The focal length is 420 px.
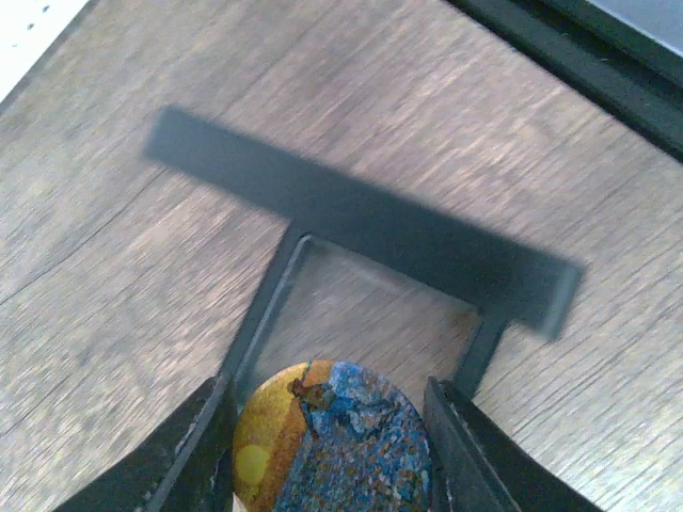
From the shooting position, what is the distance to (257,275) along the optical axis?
0.463 ft

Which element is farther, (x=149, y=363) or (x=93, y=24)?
(x=93, y=24)

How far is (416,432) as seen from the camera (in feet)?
0.275

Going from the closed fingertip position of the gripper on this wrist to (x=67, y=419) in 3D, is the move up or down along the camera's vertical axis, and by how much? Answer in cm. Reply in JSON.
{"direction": "down", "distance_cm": 2.6}

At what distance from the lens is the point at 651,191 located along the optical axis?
114 millimetres

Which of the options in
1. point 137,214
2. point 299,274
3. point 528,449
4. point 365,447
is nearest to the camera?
point 365,447

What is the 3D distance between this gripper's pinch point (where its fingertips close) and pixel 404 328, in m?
0.036

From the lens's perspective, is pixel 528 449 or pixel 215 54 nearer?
pixel 528 449

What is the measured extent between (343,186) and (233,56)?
0.072 metres

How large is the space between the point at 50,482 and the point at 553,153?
20.3 cm

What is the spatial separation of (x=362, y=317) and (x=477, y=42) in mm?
96

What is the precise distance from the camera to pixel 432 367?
12.0cm

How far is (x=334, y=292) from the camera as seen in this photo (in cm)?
12.9

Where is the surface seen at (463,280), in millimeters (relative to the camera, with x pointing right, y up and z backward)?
(35, -7, -117)

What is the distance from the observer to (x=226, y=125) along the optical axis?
15.4 cm

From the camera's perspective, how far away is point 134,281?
0.504 ft

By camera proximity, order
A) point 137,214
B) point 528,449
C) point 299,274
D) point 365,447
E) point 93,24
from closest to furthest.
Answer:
1. point 365,447
2. point 528,449
3. point 299,274
4. point 137,214
5. point 93,24

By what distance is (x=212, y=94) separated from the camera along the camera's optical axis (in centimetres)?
15.9

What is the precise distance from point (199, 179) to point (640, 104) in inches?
6.10

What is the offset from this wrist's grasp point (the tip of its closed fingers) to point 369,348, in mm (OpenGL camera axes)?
(7, 7, -29)

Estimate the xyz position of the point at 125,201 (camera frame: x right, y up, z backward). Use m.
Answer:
(-0.083, 0.021, -0.161)

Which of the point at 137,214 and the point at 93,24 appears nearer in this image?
the point at 137,214

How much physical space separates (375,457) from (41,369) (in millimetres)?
143

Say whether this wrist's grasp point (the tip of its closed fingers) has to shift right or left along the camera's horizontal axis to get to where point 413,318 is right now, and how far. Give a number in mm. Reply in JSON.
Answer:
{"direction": "right", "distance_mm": 20}

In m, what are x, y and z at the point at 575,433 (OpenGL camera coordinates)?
(0.063, -0.047, -0.109)

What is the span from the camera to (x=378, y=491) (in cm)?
8.0
